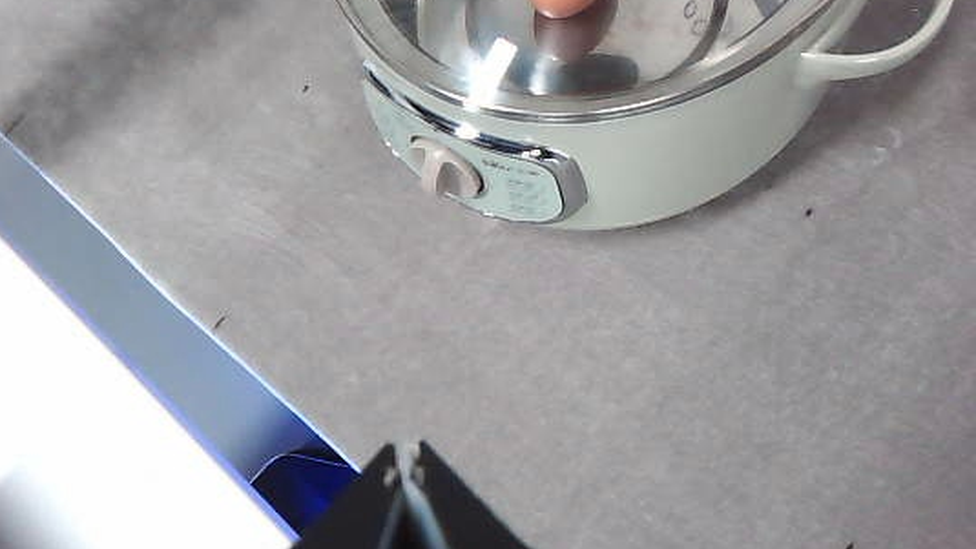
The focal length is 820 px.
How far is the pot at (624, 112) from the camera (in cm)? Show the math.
Actual size ≈ 22.3 cm
Edges: (360, 50), (922, 50)
Apparent size = 922 - 360 = 562 px
Distance = focal length × actual size / apparent size = 820 × 22.3 / 562 = 32.5 cm
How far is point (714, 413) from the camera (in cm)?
40.9
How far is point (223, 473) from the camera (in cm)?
45.2
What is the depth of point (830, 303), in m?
0.410
